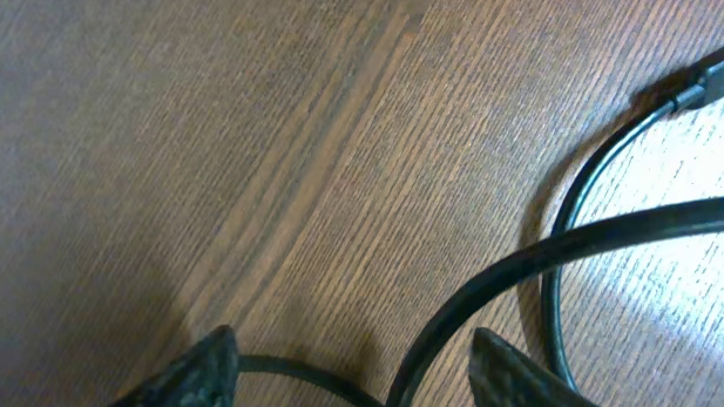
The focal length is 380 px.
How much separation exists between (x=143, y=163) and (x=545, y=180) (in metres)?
0.162

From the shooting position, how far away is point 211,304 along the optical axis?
0.486 feet

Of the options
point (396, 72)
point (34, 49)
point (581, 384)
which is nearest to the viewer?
point (581, 384)

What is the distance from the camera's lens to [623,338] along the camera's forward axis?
0.129m

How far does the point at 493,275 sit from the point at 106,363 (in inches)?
6.06

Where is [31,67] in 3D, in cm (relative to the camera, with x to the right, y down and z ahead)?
(-15.7, -6.5, 17.7)

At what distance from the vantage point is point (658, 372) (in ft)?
0.413

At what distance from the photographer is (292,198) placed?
0.150m

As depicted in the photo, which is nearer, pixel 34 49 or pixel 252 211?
pixel 252 211

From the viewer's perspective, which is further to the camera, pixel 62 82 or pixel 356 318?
pixel 62 82

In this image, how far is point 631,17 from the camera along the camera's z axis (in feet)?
0.474

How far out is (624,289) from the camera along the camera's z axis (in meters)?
0.131

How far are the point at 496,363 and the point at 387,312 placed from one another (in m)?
0.066

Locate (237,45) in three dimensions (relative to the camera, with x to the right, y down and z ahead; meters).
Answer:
(-0.054, -0.069, 0.164)

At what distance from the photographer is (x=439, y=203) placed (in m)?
0.143

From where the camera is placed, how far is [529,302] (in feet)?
0.440

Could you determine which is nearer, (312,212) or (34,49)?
(312,212)

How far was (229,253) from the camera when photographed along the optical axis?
0.150 metres

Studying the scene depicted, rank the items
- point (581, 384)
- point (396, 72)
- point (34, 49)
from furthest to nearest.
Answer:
point (34, 49)
point (396, 72)
point (581, 384)

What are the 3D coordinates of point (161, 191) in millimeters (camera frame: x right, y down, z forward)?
(-85, -5, 158)

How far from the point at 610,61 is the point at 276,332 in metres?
0.162

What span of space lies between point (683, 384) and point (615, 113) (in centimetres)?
9.4

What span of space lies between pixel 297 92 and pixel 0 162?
14.3 centimetres
